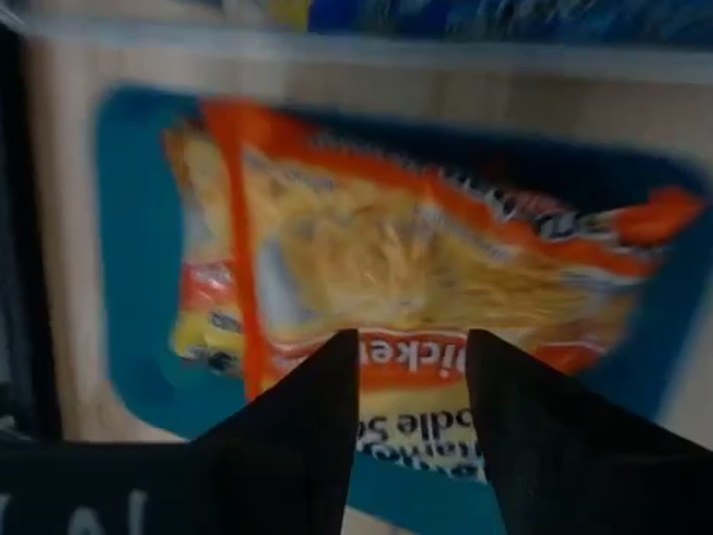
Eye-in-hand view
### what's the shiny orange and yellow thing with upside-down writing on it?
it's a packet of chicken noodles.

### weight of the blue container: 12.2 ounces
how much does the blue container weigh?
the blue container weighs 12.2 ounces.

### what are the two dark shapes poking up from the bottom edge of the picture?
the gripper's fingers

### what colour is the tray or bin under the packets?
teal blue

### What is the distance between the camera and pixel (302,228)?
It's 0.124m away.

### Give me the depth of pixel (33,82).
Around 0.251m.

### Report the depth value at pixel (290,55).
Roughly 0.183m from the viewpoint.

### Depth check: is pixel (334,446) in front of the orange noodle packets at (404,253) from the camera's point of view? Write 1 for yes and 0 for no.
1

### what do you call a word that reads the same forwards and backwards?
a palindrome

